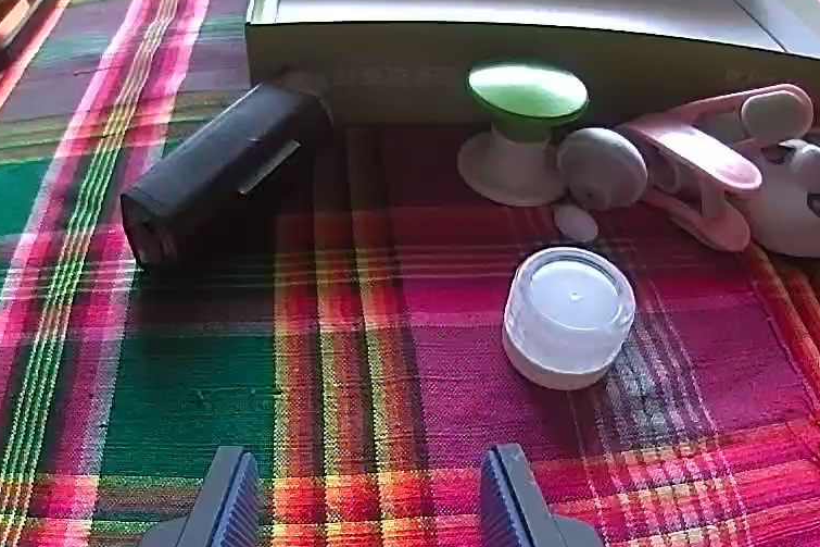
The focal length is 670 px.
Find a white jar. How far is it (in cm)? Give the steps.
Pixel: (570, 315)
Opposite edges: (506, 301), (627, 338)
Size in pixels = √((627 - 506)² + (338 - 301)²) = 127 px
Actual size ≈ 2.6 cm
Distance from the camera = focal length · actual size / size in pixels = 670 · 2.6 / 127 = 13.7 cm
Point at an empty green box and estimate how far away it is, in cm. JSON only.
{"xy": [541, 47], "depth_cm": 18.3}
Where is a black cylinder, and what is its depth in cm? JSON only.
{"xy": [224, 173], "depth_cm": 15.3}
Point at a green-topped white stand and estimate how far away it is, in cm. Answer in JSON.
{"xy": [520, 126], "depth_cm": 16.8}
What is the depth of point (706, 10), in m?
0.279
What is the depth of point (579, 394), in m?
0.138
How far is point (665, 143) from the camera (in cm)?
16.6
